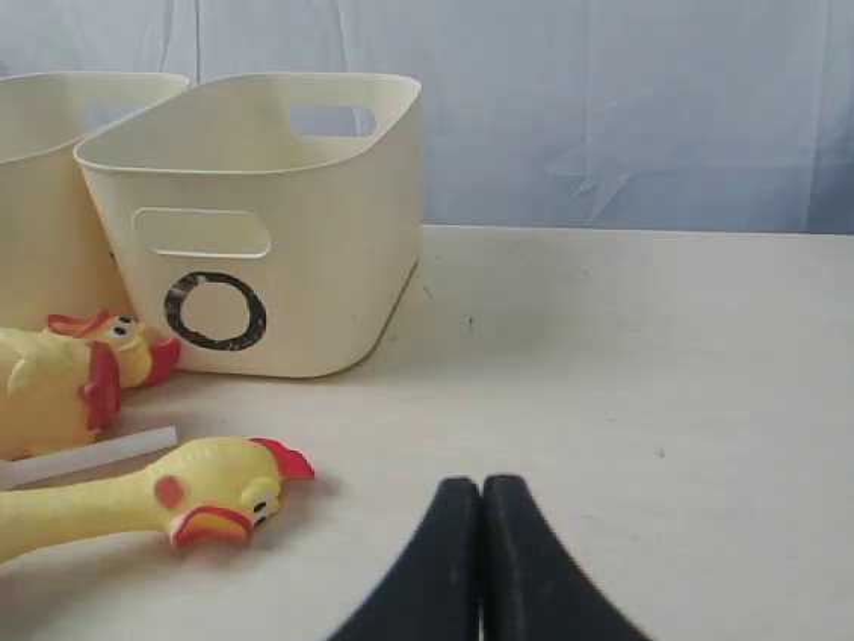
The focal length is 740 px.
The horizontal offset in the image from the tool tip to the rubber chicken at 65,374 is 9 inches to the left.
The rubber chicken at 65,374 lies ahead of the gripper tips, along the gripper axis, by 11 inches.
